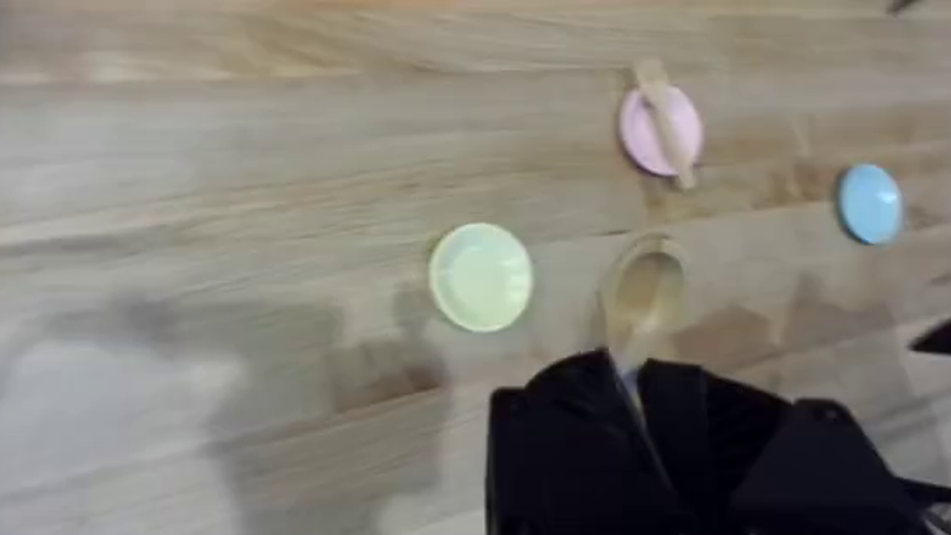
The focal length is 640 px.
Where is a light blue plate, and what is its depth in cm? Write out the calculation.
Location: (871, 200)
Endpoints: (870, 165), (870, 242)
Size in the image = 242 - 165 = 77 px
Real size ≈ 7.7 cm
Depth = focal length × real size / size in the image = 640 × 7.7 / 77 = 64.0 cm
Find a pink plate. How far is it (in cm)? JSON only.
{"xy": [636, 125], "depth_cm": 53.2}
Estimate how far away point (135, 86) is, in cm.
39.7
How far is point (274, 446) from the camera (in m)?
0.41
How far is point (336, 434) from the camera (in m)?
0.42
